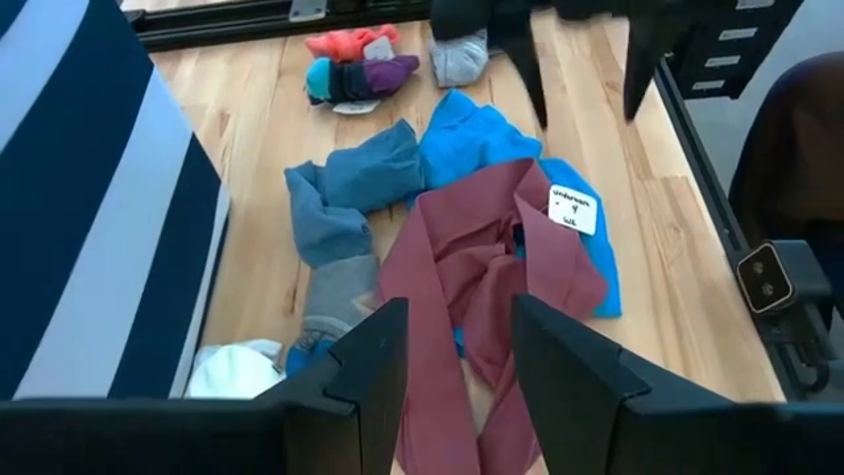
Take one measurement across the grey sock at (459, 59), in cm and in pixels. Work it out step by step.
Actual size ~ 6.6 cm
Opposite edges: (433, 64), (488, 55)
Size in the image = sqrt((488 - 433)**2 + (64 - 55)**2) = 56 px
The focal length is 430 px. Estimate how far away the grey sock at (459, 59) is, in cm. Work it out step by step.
Depth = focal length * actual size / size in the image = 430 * 6.6 / 56 = 50.7 cm
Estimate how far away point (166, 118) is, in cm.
34.6
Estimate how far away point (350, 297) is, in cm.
35.3
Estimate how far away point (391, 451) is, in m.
0.081
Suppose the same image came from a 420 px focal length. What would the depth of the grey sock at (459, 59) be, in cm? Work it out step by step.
Depth = focal length * actual size / size in the image = 420 * 6.6 / 56 = 49.5 cm
